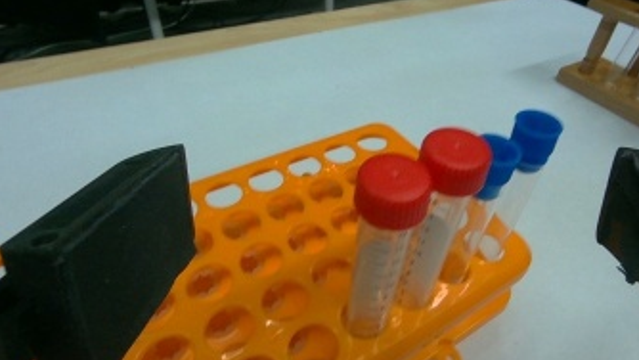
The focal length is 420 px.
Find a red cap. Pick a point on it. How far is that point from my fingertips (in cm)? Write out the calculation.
Where the fingertips would meet: at (391, 173), depth ~ 11.4 cm
Red cap: at (393, 180), depth ~ 11.1 cm
Ahead = object depth - fingertip depth = 11.1 - 11.4 = -0.3 cm
Right of the fingertips ~ 0.0 cm
Down from the fingertips ~ 0.2 cm
Straight-line distance = sqrt(ahead**2 + right**2 + down**2) = sqrt((-0.3)**2 + 0.0**2 + 0.2**2) = 0.4 cm
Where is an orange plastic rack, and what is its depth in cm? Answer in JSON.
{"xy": [247, 318], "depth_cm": 16.0}
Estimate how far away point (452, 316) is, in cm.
16.7
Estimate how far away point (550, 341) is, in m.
0.207
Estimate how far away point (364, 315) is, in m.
0.145
